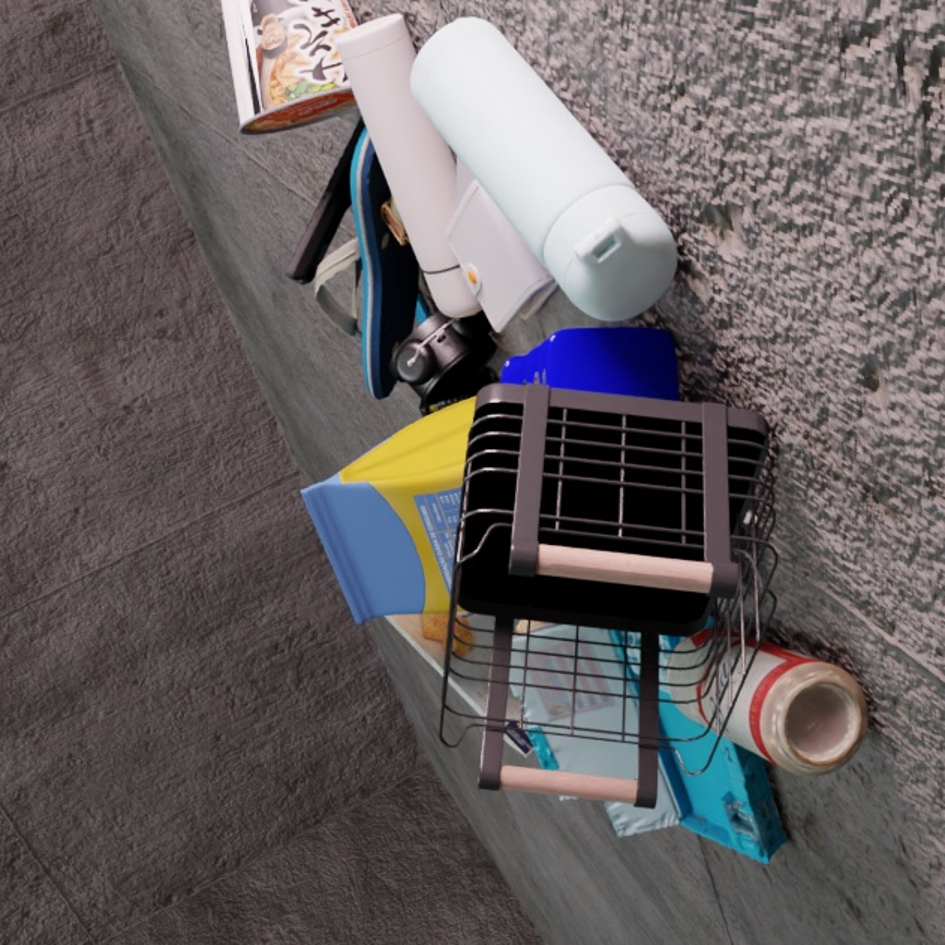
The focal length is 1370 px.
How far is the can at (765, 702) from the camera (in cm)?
86.0
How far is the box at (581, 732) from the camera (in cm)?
105.4
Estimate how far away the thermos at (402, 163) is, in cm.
102.9
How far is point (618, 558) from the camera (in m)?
0.709
